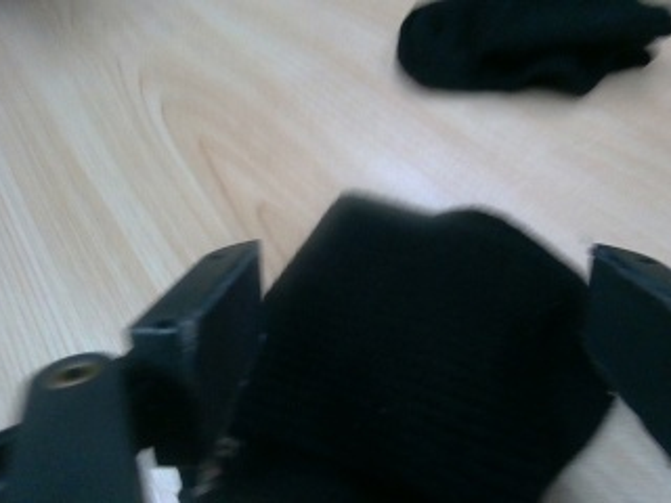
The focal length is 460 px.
What's the distance to pixel (370, 403) from the camera position? Use a full sentence. Answer: Measured from the camera, pixel (370, 403) is 10.8 cm away.
Work out how far pixel (443, 443) is from the camera's viewpoint. Use a full sentence. Answer: The range from the camera to pixel (443, 443) is 9.8 cm.
Which has more distance from the camera: pixel (11, 342) or pixel (464, 401)? Use a full sentence. Answer: Between pixel (464, 401) and pixel (11, 342), the more distant from the lens is pixel (11, 342).
How far off is pixel (87, 70) from whoever took this picture? Use a full sentence. Answer: Pixel (87, 70) is at a depth of 24.2 cm.
